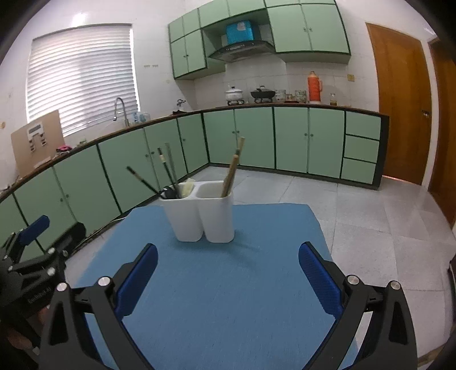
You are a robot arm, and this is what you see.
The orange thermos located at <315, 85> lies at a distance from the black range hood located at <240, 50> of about 37in.
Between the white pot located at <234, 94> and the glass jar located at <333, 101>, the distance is 46in.
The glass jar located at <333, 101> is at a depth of 50in.
